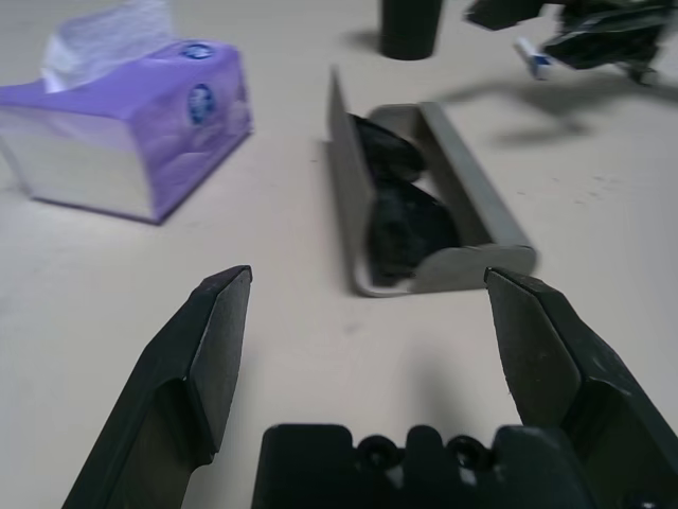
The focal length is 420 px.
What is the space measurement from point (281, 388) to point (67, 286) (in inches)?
4.94

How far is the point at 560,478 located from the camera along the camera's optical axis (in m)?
0.06

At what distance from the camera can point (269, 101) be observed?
1.245 feet

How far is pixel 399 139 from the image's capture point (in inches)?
11.07

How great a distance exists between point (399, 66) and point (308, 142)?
0.20 metres

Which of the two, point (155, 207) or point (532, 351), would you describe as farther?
point (155, 207)

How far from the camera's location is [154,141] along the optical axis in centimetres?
22.1

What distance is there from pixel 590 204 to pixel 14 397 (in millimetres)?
306

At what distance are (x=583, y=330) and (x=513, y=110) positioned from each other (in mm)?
318

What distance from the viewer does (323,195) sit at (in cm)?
26.2

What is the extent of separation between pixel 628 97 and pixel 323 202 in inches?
12.50

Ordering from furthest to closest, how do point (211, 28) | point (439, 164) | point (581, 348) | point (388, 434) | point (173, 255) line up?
point (211, 28) > point (439, 164) > point (173, 255) > point (388, 434) > point (581, 348)

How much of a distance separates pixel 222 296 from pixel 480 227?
0.14 metres

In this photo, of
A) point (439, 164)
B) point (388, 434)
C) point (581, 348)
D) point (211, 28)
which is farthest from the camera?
point (211, 28)

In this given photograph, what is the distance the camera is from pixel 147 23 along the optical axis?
10.93 inches

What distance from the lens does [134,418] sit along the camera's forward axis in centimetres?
6.8

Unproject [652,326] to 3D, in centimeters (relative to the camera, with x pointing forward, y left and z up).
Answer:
(18.2, -13.8, -3.1)

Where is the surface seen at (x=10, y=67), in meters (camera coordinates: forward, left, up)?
(0.454, 0.360, 0.206)

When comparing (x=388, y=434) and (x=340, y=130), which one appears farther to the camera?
(x=340, y=130)

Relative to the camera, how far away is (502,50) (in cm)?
48.5

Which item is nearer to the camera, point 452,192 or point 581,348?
point 581,348

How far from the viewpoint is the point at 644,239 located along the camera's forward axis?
227 millimetres

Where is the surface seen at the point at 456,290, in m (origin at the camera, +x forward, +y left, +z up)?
(0.200, -0.056, -0.016)
